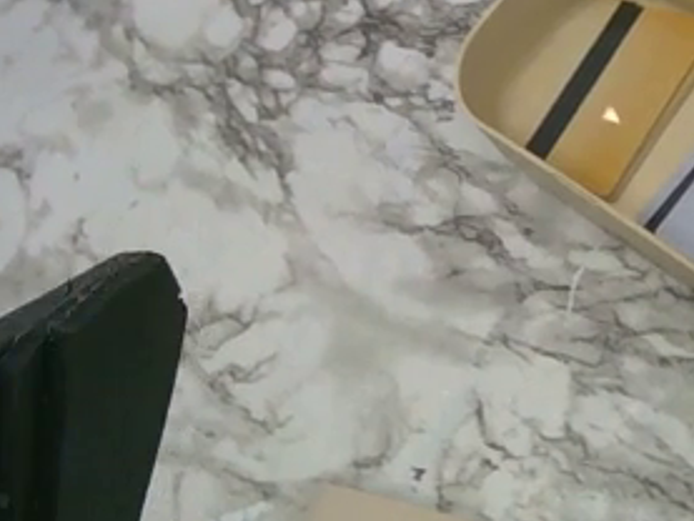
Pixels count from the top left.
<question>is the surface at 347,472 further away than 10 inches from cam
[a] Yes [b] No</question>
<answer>a</answer>
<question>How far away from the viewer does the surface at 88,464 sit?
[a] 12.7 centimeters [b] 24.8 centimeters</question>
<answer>a</answer>
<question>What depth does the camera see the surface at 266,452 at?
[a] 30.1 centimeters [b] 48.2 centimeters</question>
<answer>b</answer>
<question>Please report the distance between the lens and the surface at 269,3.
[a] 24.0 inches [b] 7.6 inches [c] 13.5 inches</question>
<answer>a</answer>
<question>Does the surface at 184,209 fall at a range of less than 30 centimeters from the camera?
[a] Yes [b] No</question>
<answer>b</answer>
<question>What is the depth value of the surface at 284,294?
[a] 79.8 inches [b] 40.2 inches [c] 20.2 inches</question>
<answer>c</answer>
